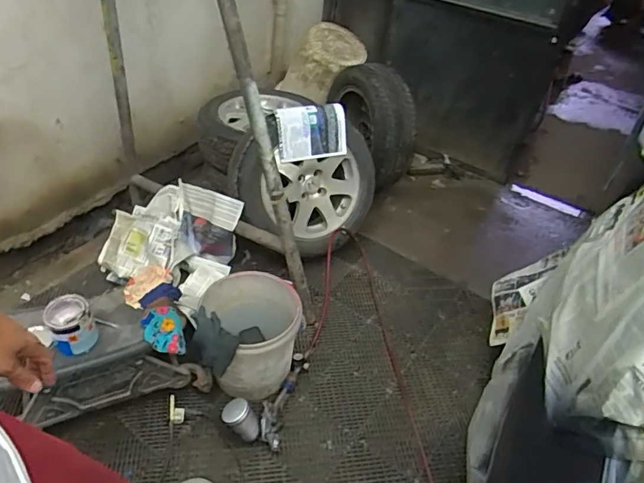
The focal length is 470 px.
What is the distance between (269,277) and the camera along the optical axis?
4.653ft

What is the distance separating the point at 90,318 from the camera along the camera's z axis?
1.139m

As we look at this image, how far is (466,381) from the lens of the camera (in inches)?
60.98

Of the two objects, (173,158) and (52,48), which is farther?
(173,158)

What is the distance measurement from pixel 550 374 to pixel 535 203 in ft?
5.634

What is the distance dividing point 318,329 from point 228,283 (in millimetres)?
414

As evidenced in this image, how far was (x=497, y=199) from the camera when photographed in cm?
226.7

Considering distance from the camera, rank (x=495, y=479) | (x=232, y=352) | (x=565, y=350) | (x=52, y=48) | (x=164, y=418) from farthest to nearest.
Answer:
(x=52, y=48) > (x=164, y=418) > (x=232, y=352) > (x=495, y=479) > (x=565, y=350)

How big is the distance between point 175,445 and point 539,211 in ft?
6.098

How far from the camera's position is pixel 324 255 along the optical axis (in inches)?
70.94

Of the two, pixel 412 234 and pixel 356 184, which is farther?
pixel 412 234

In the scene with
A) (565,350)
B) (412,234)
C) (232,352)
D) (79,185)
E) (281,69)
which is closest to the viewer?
(565,350)

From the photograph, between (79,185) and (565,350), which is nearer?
(565,350)

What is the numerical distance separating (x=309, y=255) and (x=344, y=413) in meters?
0.597

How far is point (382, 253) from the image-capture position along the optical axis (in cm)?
192.4

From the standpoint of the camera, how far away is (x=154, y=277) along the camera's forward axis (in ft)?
4.369

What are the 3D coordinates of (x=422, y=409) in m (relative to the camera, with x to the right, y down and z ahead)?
(0.310, 0.519, 1.468)

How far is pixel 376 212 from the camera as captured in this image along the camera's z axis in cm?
215.9

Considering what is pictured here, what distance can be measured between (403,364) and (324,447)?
15.68 inches

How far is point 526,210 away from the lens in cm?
226.3

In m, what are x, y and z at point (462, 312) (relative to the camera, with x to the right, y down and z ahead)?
(0.515, 0.262, 1.751)

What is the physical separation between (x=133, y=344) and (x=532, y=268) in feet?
3.821

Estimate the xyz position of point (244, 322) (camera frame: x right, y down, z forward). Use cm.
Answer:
(-23.0, 23.7, 136.7)
